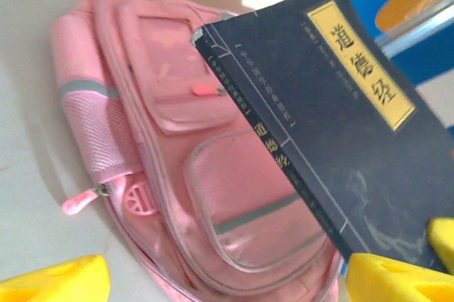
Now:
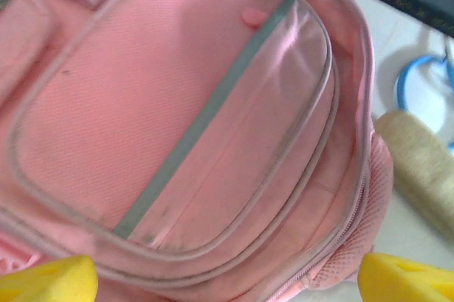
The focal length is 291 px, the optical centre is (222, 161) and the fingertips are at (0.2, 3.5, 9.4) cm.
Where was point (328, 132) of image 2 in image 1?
[316, 258]
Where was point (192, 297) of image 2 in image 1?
[212, 298]
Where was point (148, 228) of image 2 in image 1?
[229, 237]
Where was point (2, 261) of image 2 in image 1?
[132, 201]
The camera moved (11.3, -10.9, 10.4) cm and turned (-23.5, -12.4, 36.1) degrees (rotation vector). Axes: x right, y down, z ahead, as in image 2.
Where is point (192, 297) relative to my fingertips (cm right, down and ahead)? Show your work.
Match in image 1: (212, 298)
Lens distortion: small
Without the rotation = (212, 298) rotated by (23.5, 12.4, -36.1) degrees = (314, 141)
Parallax in y = 141 − 297 = -156 px
Pixels from centre = 141 − 161 = -20 px
Depth = (focal length × move down − pixels from centre × move ahead) / parallax = (291 × (-10.9) − (-20) × 10.4) / (-156) = (-3171.9 − (-208)) / (-156) = -2963.9 / (-156) = 19.0 cm
Right of the camera = (x − centre x) × depth / focal length = (192 − 222) × 19.0 / 291 = -2.0 cm
Down from the camera = (y − centre y) × depth / focal length = (297 − 161) × 19.0 / 291 = 8.9 cm
Offset = (right, down, depth) − fingertips = (-2.0, 8.9, 19.0) − (0.2, 3.5, 9.4) = (-2.2, 5.4, 9.6) cm
Is that point where the fingertips would close? no
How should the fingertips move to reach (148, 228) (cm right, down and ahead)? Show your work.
Match in image 1: (229, 237)
Lens distortion: small
Without the rotation = (229, 237) rotated by (23.5, 12.4, -36.1) degrees = (297, 84)
Parallax in x = 297 − 148 = 149 px
Pixels from centre = 297 − 222 = 75 px
Depth = (focal length × move right − pixels from centre × move ahead) / parallax = (291 × 11.3 − 75 × 10.4) / 149 = (3288.3 − 780) / 149 = 2508.3 / 149 = 16.8 cm
Right of the camera = (x − centre x) × depth / focal length = (148 − 222) × 16.8 / 291 = -4.3 cm
Down from the camera = (y − centre y) × depth / focal length = (228 − 161) × 16.8 / 291 = 3.9 cm
Offset = (right, down, depth) − fingertips = (-4.3, 3.9, 16.8) − (0.2, 3.5, 9.4) = (-4.5, 0.4, 7.4) cm
Is that point where the fingertips would close? no
